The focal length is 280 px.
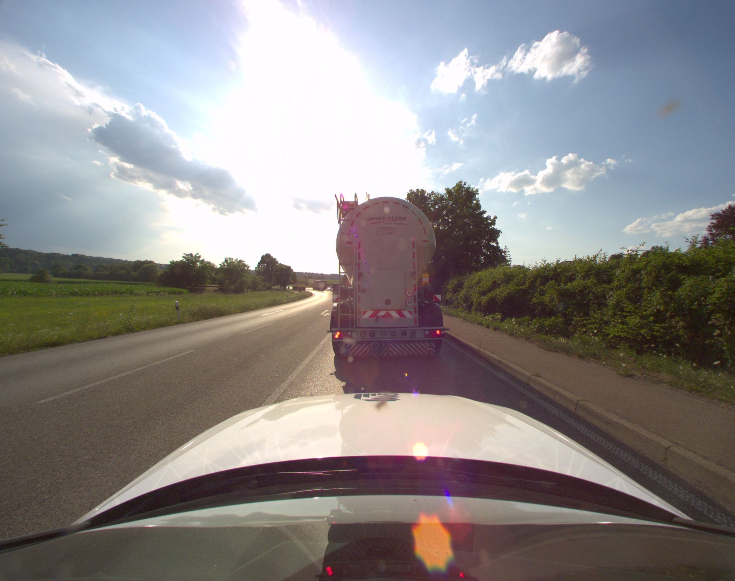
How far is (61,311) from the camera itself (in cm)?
1425

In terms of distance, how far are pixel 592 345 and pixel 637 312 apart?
103cm

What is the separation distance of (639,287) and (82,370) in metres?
11.4

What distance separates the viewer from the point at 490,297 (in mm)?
11620

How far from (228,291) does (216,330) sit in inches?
2238

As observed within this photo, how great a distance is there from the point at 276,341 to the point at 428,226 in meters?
5.47

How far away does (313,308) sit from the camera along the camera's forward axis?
23.6m

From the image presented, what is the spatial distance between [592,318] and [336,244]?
6.55 metres

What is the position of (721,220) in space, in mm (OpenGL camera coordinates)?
(21218, 4107, -16713)

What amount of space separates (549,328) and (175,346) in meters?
10.5

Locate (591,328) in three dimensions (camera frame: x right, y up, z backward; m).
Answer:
(5.26, -0.93, -6.61)

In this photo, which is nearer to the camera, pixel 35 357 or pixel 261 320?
pixel 35 357

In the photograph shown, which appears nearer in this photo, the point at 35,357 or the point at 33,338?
the point at 35,357

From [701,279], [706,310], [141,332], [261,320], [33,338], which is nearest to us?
[706,310]

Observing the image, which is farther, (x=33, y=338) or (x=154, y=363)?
(x=33, y=338)

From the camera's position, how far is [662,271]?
5.46 meters

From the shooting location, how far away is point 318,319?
48.6 feet

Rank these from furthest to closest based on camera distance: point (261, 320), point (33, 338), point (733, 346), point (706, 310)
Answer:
point (261, 320) > point (33, 338) > point (706, 310) > point (733, 346)

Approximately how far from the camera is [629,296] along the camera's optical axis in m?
5.93

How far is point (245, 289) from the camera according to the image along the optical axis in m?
69.1

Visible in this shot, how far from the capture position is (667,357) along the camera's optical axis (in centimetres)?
498

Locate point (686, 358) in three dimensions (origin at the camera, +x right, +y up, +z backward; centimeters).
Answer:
(531, -116, -466)

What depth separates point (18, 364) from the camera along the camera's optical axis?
5772 millimetres
